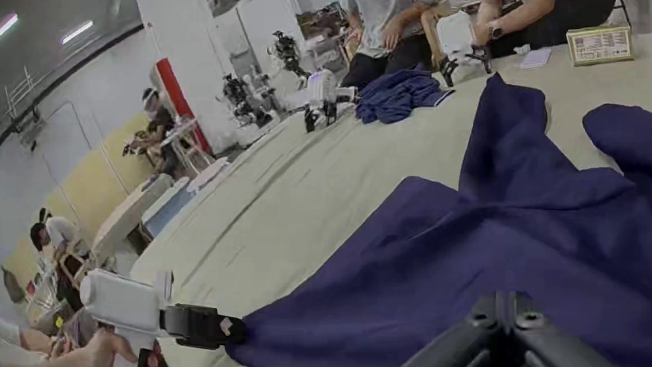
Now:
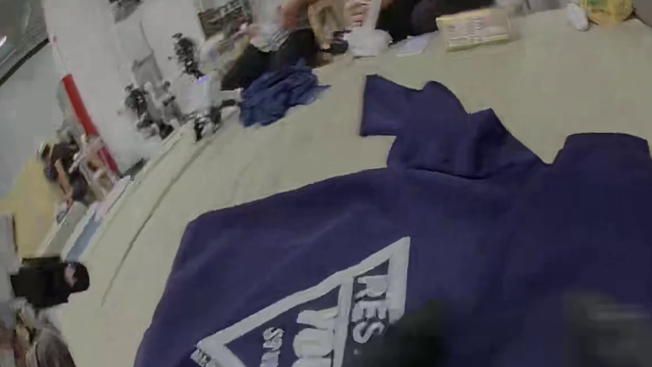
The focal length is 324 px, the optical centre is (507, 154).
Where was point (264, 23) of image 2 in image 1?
[368, 29]
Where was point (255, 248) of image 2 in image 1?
[394, 240]
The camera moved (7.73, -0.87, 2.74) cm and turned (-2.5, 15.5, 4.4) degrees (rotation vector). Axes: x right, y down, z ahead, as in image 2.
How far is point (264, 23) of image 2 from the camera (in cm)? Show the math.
Same point in image 1: (368, 29)
Lens distortion: too large to triangulate
Depth by eye ≈ 116.3 cm
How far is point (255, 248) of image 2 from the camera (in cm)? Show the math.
Same point in image 1: (394, 240)
Lens distortion: too large to triangulate
Depth by eye ≈ 31.0 cm
